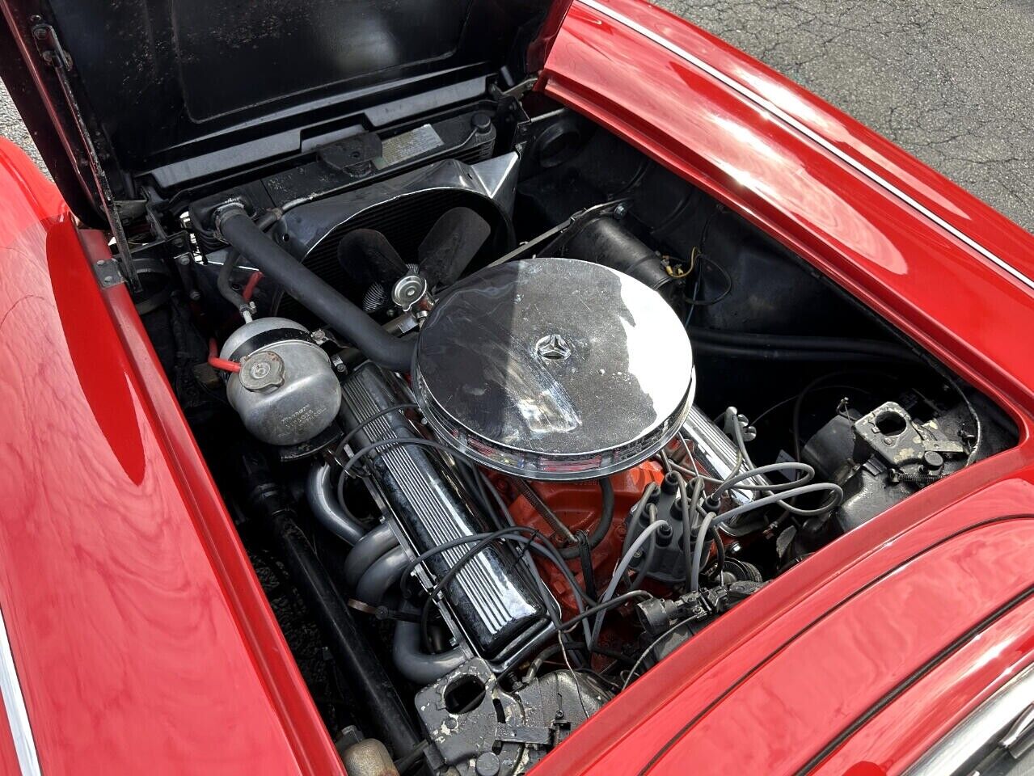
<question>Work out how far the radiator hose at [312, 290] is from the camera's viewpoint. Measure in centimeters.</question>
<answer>178.6 centimeters</answer>
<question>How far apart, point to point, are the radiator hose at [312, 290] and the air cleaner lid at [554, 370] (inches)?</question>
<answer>14.2 inches</answer>
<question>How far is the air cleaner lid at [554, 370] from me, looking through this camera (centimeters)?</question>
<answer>175.4 centimeters</answer>
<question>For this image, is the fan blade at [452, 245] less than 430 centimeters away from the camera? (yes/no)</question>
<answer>yes</answer>
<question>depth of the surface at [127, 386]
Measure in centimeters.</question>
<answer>166.1 centimeters</answer>
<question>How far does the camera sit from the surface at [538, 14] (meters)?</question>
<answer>1.984 meters</answer>
